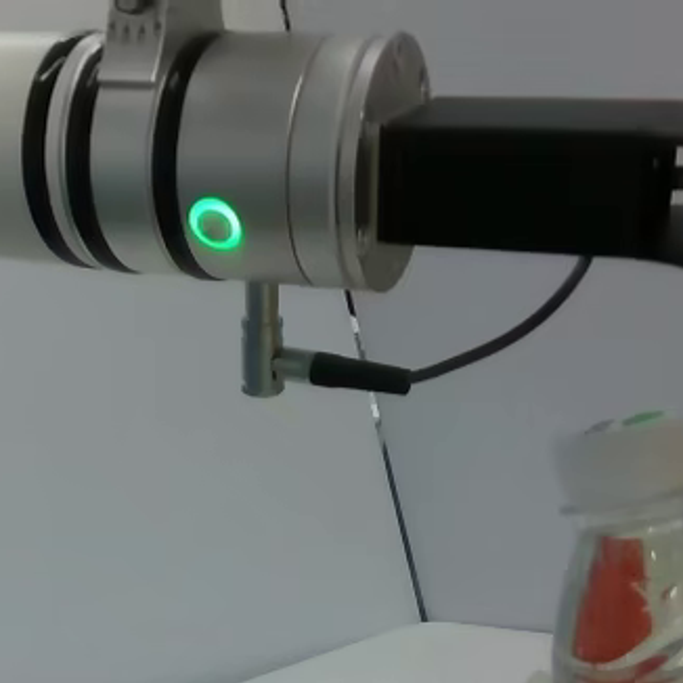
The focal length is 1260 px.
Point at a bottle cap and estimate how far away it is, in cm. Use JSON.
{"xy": [629, 461], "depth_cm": 29.6}
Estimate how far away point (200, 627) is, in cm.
92.6
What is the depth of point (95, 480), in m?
0.898
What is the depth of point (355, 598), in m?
0.968
